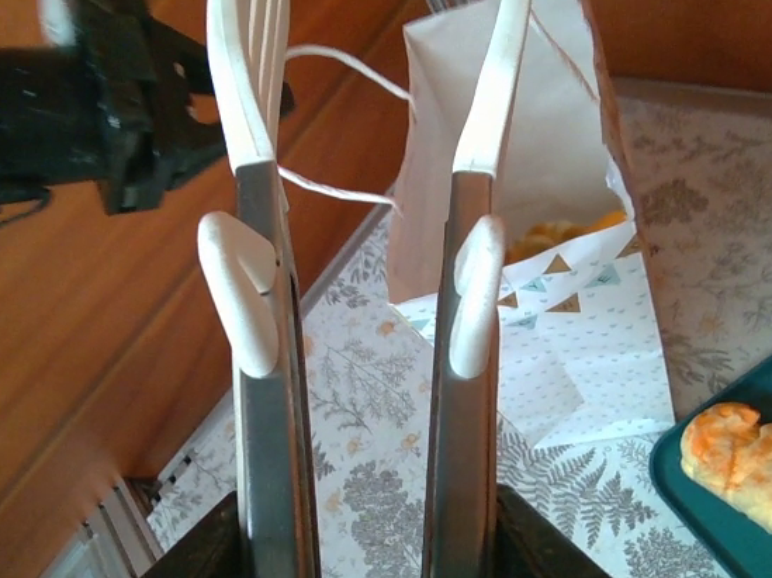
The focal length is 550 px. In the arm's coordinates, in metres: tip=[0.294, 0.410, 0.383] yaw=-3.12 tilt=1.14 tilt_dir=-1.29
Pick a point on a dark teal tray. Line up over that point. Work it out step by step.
Dark teal tray: at (767, 567)
Going straight down, the gripper lands at: (369, 513)
Gap right in the image ≈ 0.088 m
Gap up in the image ≈ 0.042 m (measured parallel to the ground, though from here the point appears below the landing spot)
Image right, in the arm's axes = (cos(yaw), sin(yaw)) = (cos(-3.12), sin(-3.12)) = (-1.000, -0.022)
Image up, in the arm's axes = (-sin(yaw), cos(yaw)) = (0.022, -1.000)
Move = gap right × image right + gap up × image up = 0.088 × (-1.000, -0.022) + 0.042 × (0.022, -1.000) = (-0.087, -0.044) m
Goal = tip + move = (0.294, 0.410) + (-0.087, -0.044) = (0.207, 0.366) m
Length of the move = √((-0.087)² + (-0.044)²) = 0.097 m
Lined up already (within 0.02 m)? 0.097 ≥ 0.02, so no
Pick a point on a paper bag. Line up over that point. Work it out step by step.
Paper bag: at (582, 363)
Going straight down, the gripper lands at: (369, 513)
Gap right in the image ≈ 0.024 m
Gap up in the image ≈ 0.141 m
Image right, in the arm's axes = (cos(yaw), sin(yaw)) = (cos(-3.12), sin(-3.12)) = (-1.000, -0.022)
Image up, in the arm's axes = (-sin(yaw), cos(yaw)) = (0.022, -1.000)
Move = gap right × image right + gap up × image up = 0.024 × (-1.000, -0.022) + 0.141 × (0.022, -1.000) = (-0.021, -0.142) m
Goal = tip + move = (0.294, 0.410) + (-0.021, -0.142) = (0.273, 0.268) m
Length of the move = √((-0.021)² + (-0.142)²) = 0.144 m
Lined up already (within 0.02 m)? 0.144 ≥ 0.02, so no
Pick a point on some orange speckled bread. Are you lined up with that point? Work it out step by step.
Orange speckled bread: at (751, 464)
Going straight down, the gripper lands at: (369, 513)
Gap right in the image ≈ 0.097 m
Gap up in the image ≈ 0.092 m
Image right, in the arm's axes = (cos(yaw), sin(yaw)) = (cos(-3.12), sin(-3.12)) = (-1.000, -0.022)
Image up, in the arm's axes = (-sin(yaw), cos(yaw)) = (0.022, -1.000)
Move = gap right × image right + gap up × image up = 0.097 × (-1.000, -0.022) + 0.092 × (0.022, -1.000) = (-0.095, -0.094) m
Goal = tip + move = (0.294, 0.410) + (-0.095, -0.094) = (0.199, 0.316) m
Length of the move = √((-0.095)² + (-0.094)²) = 0.134 m
Lined up (within 0.02 m)? 0.134 ≥ 0.02, so no
